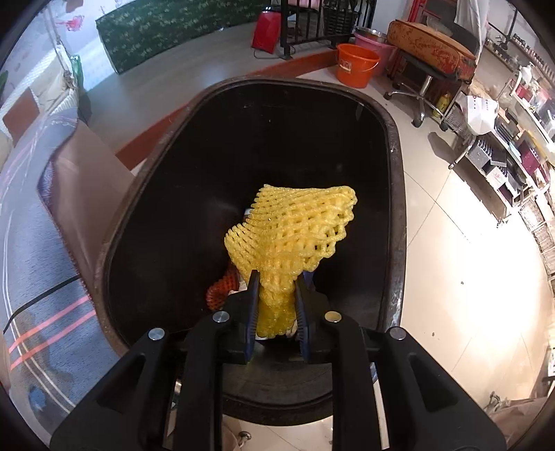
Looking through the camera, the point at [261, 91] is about 21.1 cm away.
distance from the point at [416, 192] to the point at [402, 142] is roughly 32.1 cm
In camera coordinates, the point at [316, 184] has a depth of 31.3 cm.
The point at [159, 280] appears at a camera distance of 18.1 cm.
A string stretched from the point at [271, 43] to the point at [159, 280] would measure 153.7 cm.
